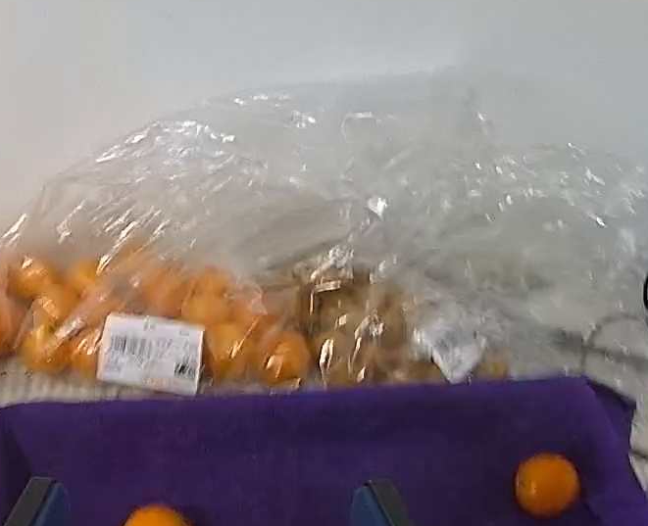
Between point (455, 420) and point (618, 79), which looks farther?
point (618, 79)

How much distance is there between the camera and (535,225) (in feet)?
1.264

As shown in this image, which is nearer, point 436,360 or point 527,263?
point 436,360

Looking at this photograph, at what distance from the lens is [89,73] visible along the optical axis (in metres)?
0.329

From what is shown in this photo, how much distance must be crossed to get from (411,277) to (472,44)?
168 mm

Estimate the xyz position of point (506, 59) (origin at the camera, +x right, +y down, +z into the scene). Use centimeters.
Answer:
(13.3, -14.5, 39.8)

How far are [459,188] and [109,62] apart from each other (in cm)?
22.7

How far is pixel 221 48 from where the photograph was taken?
0.344 m

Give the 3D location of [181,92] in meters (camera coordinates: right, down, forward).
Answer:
(-0.083, -0.106, 0.352)

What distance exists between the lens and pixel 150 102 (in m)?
0.350

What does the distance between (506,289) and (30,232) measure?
0.293 meters

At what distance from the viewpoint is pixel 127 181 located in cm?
31.3

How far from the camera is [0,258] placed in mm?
308

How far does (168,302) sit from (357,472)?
0.458 ft

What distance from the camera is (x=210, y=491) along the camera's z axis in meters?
0.271

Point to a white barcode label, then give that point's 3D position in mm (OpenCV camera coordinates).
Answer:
(150, 351), at (-92, 47, 310)

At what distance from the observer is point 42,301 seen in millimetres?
310

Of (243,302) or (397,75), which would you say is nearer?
(243,302)
